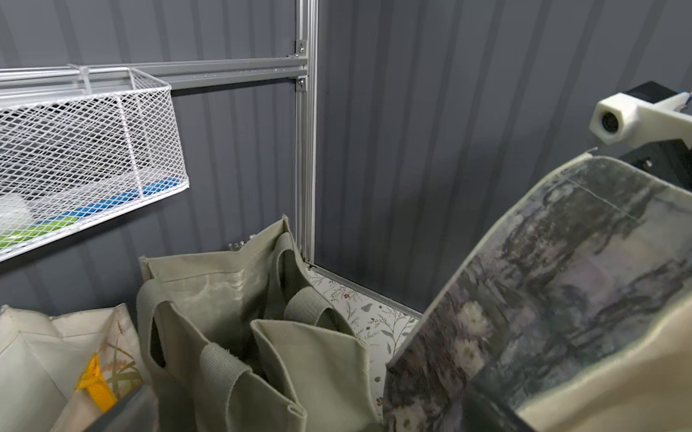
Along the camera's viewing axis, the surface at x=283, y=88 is 62.1 cm out.
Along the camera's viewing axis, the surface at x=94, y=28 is 31.7 cm out.
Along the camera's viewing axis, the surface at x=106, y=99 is 26.3 cm out.
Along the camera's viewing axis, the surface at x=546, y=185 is 26.8 cm out.
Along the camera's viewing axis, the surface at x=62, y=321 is 30.5 cm out.
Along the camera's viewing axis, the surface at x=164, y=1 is 37.7 cm out.
